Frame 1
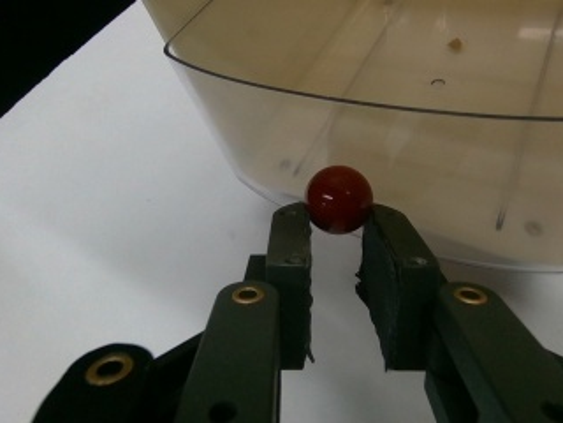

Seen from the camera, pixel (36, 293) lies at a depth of 0.19 m.
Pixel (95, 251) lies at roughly 0.19 m from the camera.
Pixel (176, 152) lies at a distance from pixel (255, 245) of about 0.08 m.
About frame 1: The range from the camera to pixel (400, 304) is 0.07 m.
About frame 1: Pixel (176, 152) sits 0.22 m from the camera.
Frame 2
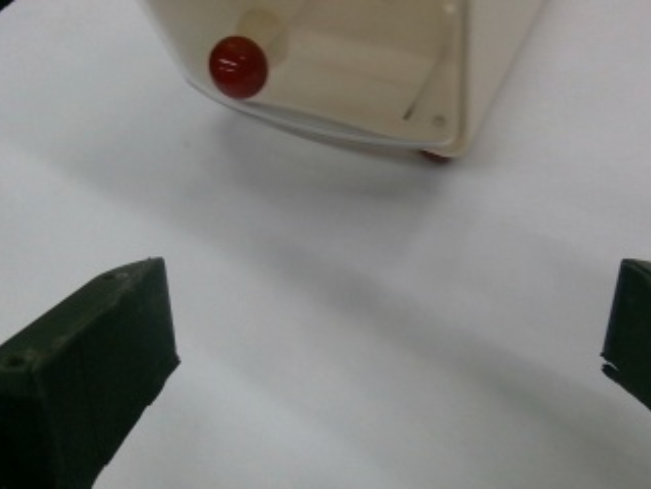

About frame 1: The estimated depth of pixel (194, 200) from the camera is 0.19 m.
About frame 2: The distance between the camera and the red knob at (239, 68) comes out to 0.13 m.
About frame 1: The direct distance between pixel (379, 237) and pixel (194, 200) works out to 0.13 m.
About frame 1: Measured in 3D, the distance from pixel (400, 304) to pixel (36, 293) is 0.18 m.
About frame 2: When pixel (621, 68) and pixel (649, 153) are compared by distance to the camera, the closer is pixel (649, 153).
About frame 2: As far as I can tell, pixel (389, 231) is 0.16 m from the camera.
